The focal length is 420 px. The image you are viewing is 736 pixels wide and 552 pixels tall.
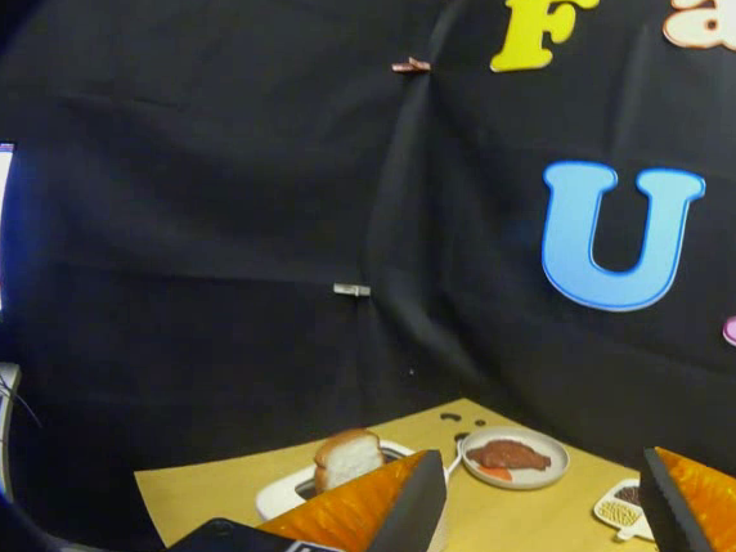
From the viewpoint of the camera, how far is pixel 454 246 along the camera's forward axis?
3.212 feet

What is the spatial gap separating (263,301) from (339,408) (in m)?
0.39

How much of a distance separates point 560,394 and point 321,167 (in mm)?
799

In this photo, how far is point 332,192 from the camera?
1032mm

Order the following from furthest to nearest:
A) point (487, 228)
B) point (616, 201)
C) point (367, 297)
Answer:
point (367, 297) > point (487, 228) > point (616, 201)

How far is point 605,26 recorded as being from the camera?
669 millimetres

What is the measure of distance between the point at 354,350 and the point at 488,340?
0.38 m

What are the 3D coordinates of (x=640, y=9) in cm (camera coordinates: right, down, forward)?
(48.9, -68.9, 59.9)

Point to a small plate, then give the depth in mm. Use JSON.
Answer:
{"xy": [515, 460], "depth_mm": 623}

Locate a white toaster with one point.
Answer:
(286, 494)

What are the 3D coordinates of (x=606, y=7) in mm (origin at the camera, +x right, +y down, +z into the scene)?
(442, -724, 663)

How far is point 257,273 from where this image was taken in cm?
96.5

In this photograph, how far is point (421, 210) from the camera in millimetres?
1061

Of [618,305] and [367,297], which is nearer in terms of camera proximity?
[618,305]

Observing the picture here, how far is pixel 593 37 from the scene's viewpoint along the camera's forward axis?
691 millimetres

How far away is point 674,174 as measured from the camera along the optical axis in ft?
1.84

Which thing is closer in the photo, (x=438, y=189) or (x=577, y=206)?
(x=577, y=206)

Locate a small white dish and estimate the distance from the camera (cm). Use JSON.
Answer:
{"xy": [620, 510], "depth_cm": 44.9}

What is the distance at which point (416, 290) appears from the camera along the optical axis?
1068 millimetres

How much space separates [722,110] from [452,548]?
2.987 feet
